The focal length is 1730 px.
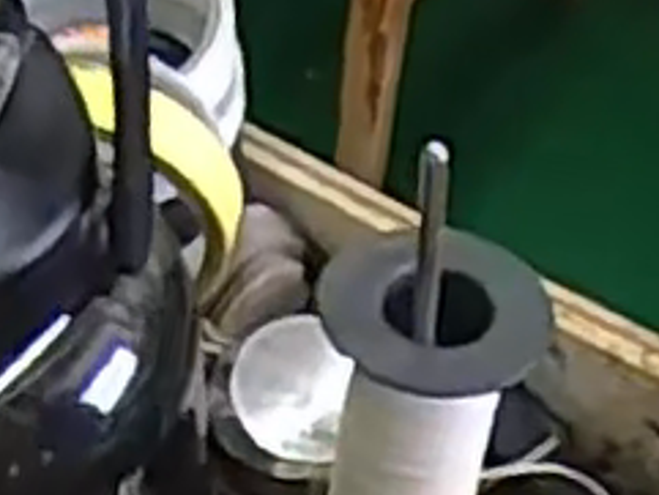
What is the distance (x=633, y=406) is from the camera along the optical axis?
0.539 m

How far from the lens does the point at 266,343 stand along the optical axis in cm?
55.3

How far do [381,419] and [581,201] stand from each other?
125.8cm

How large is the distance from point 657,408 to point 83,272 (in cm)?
21.4

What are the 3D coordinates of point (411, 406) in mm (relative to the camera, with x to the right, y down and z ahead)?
(22, 42, 464)

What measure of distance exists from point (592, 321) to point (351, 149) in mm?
1087

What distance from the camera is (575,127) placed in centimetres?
169.6

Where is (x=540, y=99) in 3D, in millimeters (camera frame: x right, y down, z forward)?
(201, -142, 1691)

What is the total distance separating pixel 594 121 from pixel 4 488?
1.320m

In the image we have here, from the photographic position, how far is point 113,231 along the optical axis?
0.387 metres

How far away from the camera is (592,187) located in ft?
5.579

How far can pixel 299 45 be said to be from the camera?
6.868ft

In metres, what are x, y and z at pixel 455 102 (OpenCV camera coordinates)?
(0.120, -0.139, 1.690)

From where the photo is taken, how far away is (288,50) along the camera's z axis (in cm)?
208.8

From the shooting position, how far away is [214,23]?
0.553 meters

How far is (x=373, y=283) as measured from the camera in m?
0.446

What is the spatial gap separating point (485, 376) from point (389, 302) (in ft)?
0.100
